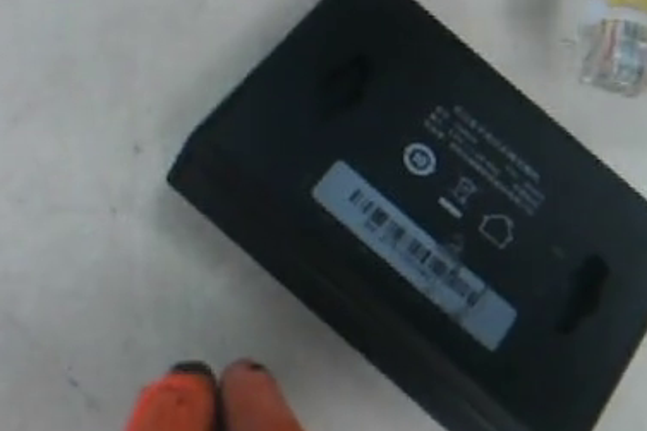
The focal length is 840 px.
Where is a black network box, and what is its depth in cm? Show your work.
Location: (393, 181)
Edges: (261, 64), (619, 377)
Size in pixels = √((619 − 261)² + (377 − 64)²) = 476 px
True size ≈ 7.7 cm
Depth = focal length × true size ÷ size in pixels = 840 × 7.7 ÷ 476 = 13.6 cm
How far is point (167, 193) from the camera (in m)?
0.156
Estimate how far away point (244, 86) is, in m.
0.138
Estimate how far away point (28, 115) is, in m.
0.155
